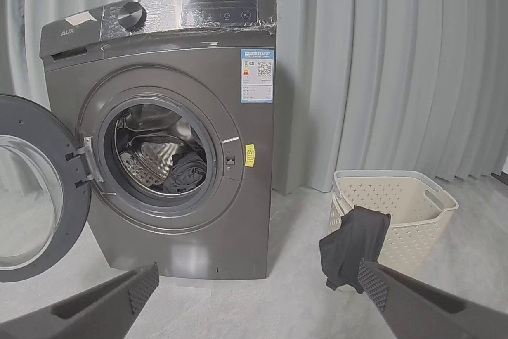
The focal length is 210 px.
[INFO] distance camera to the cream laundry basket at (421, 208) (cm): 66.2
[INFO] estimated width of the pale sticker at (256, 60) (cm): 6.7
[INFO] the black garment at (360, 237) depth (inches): 18.6
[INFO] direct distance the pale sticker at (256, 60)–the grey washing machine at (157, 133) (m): 0.542
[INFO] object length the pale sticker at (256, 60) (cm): 11.1
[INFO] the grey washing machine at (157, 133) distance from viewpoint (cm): 78.5
